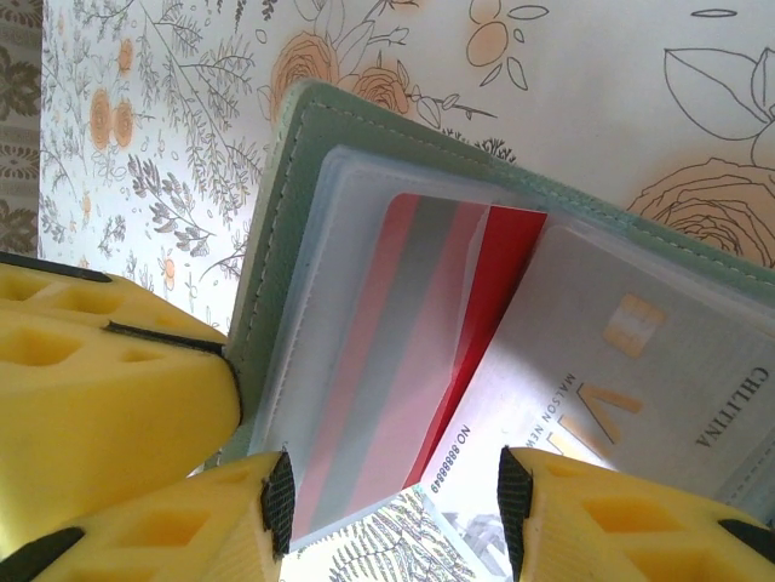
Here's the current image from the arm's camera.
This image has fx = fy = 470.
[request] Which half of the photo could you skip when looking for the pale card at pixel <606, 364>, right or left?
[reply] left
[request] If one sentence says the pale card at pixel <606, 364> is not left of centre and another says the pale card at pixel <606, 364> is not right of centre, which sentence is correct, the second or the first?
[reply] the first
